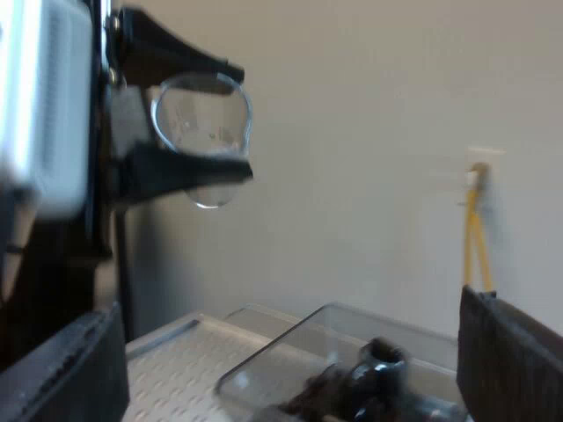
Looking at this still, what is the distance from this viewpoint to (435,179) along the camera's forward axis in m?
1.115

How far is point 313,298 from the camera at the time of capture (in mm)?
1337

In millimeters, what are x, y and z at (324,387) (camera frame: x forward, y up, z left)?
(385, -119, -25)

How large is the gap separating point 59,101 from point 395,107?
0.979 m

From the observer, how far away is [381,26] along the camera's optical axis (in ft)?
3.608

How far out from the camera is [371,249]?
122.6 cm

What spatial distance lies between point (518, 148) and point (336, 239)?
1.455 ft

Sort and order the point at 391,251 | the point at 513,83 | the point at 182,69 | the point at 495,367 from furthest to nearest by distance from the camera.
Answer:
the point at 391,251
the point at 513,83
the point at 182,69
the point at 495,367

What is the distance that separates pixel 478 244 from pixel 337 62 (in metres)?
0.485

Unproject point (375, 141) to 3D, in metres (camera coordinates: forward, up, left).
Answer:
(1.162, 0.172, -0.185)

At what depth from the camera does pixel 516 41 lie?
0.981 metres

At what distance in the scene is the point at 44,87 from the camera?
20.7 centimetres

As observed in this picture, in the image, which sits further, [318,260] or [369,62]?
[318,260]

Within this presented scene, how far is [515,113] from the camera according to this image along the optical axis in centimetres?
101.1

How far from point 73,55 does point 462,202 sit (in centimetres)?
98.6

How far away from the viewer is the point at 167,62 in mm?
286

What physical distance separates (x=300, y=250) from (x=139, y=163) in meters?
1.076

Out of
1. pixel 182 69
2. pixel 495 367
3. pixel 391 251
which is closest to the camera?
pixel 495 367

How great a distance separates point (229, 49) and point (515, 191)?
72.7 centimetres

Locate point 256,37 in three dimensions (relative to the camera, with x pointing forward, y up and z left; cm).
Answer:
(125.5, 42.6, 7.6)

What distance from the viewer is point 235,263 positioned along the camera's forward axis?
1.446m

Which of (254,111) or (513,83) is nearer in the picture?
(513,83)

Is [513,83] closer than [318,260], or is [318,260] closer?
[513,83]
